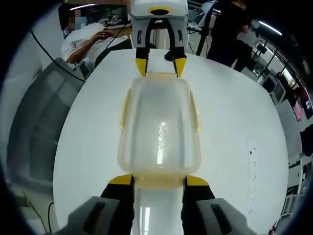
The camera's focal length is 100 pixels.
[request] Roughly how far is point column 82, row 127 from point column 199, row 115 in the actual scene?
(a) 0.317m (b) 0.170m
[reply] a
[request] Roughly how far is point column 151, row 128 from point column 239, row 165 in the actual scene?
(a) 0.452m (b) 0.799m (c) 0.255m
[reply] c
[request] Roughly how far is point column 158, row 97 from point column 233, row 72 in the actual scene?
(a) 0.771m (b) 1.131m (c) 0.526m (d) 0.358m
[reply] c
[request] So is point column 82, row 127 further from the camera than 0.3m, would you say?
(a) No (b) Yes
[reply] a
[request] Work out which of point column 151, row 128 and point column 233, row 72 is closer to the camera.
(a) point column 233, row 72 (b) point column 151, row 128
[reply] b
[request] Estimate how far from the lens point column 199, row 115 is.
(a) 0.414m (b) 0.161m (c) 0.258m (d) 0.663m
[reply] c
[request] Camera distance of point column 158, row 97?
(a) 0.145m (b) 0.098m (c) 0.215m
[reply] c
